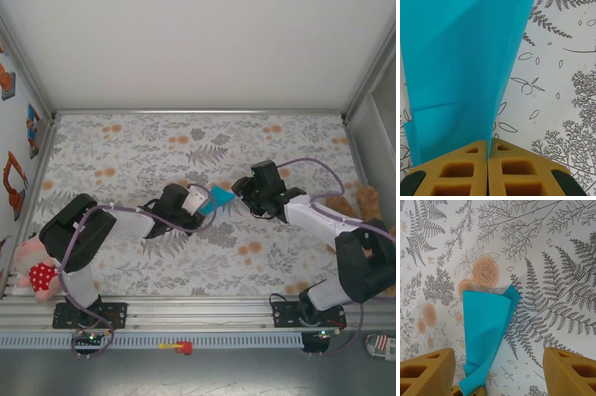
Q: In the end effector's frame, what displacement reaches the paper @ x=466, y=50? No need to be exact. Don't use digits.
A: Left by one centimetre, up by four centimetres and forward by four centimetres.
